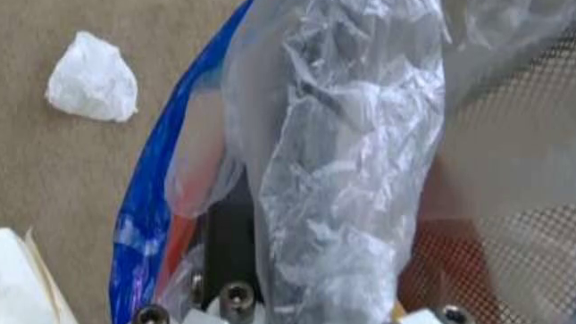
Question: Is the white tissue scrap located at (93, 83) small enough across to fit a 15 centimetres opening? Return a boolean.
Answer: true

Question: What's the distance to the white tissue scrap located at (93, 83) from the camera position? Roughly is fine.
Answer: approximately 52 centimetres

